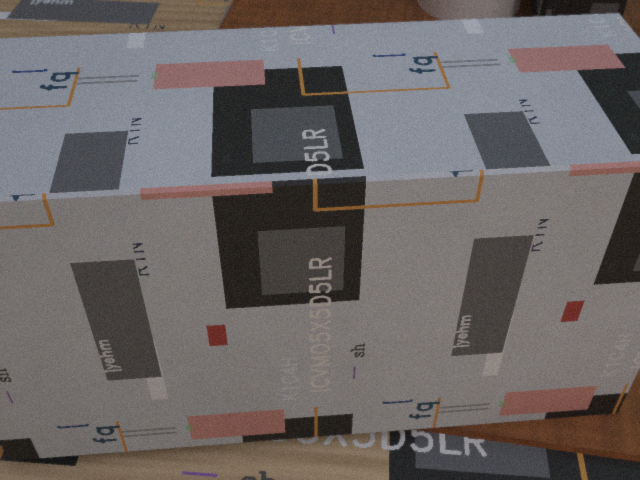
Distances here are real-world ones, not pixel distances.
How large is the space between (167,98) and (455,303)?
8.1 cm

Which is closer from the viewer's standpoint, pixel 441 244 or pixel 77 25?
pixel 441 244

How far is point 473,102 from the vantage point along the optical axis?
167 millimetres

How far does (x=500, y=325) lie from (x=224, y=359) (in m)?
0.07

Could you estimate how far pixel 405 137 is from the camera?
0.16 m

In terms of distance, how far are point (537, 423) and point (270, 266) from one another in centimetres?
10.0

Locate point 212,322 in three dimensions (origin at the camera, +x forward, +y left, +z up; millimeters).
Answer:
(172, 25, -19)

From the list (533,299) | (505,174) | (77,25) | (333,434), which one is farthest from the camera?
(77,25)

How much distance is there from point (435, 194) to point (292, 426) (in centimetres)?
8.5

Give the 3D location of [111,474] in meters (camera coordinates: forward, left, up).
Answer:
(0.204, 0.057, -0.064)

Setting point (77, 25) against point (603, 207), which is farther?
point (77, 25)

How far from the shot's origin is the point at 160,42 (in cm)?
18.6

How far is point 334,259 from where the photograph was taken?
0.531 feet

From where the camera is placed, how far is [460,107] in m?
0.17

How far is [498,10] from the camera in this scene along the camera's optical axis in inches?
15.04

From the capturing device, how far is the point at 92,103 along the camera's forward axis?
0.545 feet

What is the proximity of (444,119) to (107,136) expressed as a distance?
7.2cm

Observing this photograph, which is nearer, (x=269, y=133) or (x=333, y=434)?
(x=269, y=133)

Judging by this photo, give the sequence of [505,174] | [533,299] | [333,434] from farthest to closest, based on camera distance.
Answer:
[333,434] > [533,299] > [505,174]

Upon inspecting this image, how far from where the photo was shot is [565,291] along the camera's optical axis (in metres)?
0.18

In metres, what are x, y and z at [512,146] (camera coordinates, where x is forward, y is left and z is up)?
(0.155, -0.040, 0.019)

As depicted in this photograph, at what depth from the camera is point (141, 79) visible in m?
0.17
